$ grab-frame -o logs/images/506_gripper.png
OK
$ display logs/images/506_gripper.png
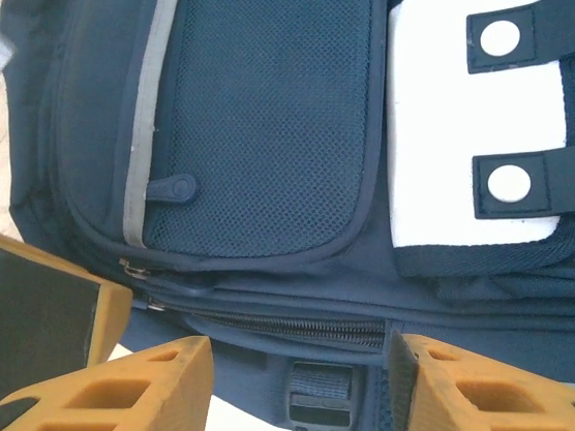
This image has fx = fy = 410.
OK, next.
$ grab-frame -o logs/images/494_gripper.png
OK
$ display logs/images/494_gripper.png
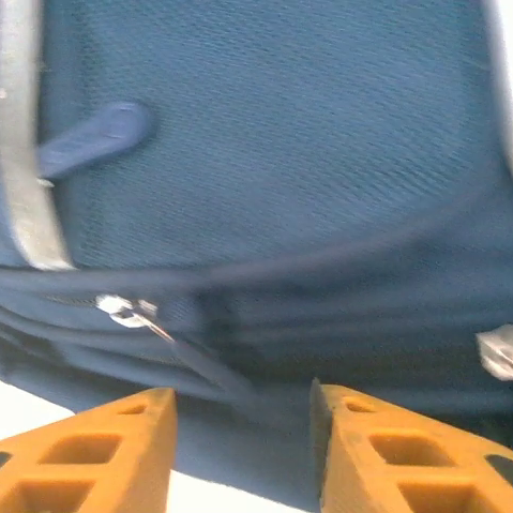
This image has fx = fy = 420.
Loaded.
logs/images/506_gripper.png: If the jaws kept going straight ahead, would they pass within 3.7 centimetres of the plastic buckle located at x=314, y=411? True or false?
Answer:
False.
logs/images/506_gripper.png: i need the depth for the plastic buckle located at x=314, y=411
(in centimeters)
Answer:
17.0
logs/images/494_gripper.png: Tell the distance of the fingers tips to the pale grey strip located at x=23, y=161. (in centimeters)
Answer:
7.9
